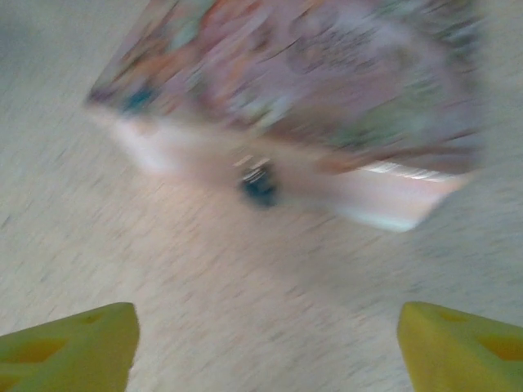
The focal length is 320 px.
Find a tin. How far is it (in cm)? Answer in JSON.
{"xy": [302, 81], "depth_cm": 20.5}
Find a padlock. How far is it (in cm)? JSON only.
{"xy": [261, 184], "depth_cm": 22.3}
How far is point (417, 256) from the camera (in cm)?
23.4
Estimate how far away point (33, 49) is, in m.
0.379
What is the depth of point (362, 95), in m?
0.194
